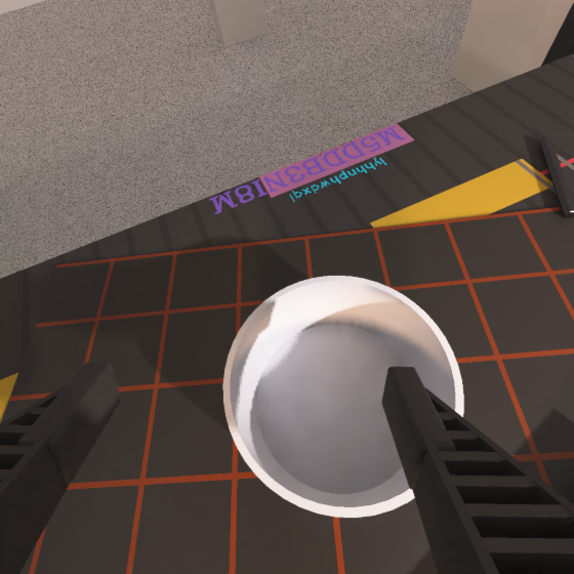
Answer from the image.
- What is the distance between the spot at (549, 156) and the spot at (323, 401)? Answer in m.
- roughly 0.21 m
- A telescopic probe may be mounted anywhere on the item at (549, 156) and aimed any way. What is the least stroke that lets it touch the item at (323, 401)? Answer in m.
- roughly 0.13 m
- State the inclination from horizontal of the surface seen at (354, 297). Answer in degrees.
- roughly 88 degrees
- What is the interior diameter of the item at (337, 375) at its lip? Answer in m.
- roughly 0.08 m
